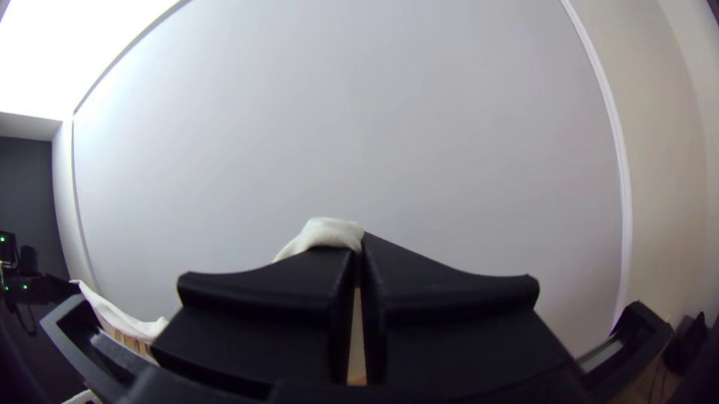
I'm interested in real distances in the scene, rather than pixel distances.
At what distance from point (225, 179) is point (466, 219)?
1.567ft

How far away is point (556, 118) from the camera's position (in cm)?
40.5

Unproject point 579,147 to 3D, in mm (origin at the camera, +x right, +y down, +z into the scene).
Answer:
(466, -52, 398)

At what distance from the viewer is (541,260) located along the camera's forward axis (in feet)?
1.350

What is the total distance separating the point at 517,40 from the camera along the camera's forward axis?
0.412 meters

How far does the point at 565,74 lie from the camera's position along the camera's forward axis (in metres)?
0.399

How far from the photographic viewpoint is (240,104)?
0.475 m

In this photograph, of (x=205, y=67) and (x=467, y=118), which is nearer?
(x=467, y=118)

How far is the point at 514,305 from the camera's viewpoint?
37mm

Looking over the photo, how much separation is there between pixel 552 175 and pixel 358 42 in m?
0.463

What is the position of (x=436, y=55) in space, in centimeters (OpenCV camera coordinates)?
(14.2, -21.7, 43.2)

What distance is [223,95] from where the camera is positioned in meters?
0.480

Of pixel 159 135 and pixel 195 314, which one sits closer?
pixel 195 314

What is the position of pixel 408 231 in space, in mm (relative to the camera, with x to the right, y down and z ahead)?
(86, 107, 444)

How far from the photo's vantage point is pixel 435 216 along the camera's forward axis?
43.8 cm

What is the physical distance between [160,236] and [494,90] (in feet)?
2.792

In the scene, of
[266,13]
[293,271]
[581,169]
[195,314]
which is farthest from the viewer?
[266,13]

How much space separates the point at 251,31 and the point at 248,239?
1.483 feet

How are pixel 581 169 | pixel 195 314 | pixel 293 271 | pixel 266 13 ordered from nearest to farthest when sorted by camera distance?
1. pixel 195 314
2. pixel 293 271
3. pixel 581 169
4. pixel 266 13

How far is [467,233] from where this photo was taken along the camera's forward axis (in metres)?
0.431

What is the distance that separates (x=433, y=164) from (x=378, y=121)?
121 millimetres

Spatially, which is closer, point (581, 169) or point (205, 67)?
point (581, 169)

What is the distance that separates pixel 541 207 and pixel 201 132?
2.390 ft
